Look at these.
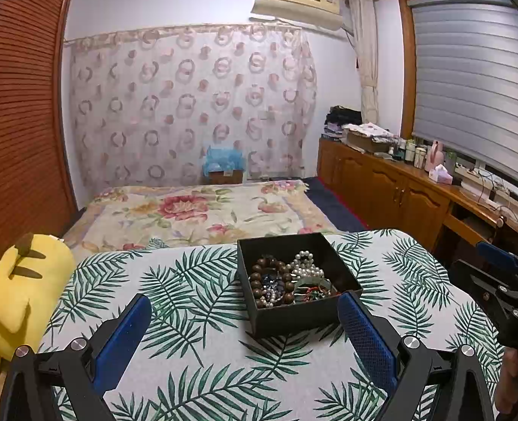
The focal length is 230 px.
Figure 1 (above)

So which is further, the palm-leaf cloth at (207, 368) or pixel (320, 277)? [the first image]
pixel (320, 277)
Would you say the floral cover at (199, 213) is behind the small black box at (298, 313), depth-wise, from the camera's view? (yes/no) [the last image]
yes
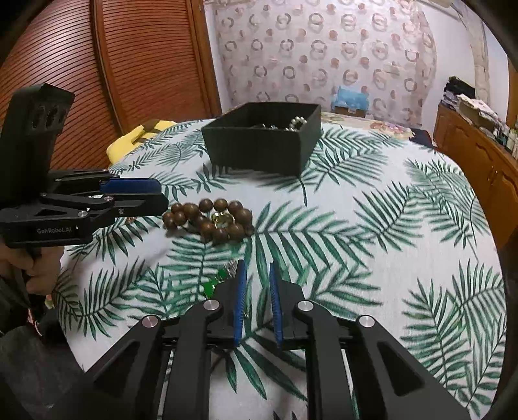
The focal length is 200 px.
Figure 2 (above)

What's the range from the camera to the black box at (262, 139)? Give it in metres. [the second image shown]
0.20
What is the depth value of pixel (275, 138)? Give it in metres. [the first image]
2.14
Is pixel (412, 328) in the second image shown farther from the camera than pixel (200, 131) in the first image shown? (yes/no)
no
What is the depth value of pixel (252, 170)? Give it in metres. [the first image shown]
2.21
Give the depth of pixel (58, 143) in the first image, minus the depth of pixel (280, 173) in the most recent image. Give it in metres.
0.61
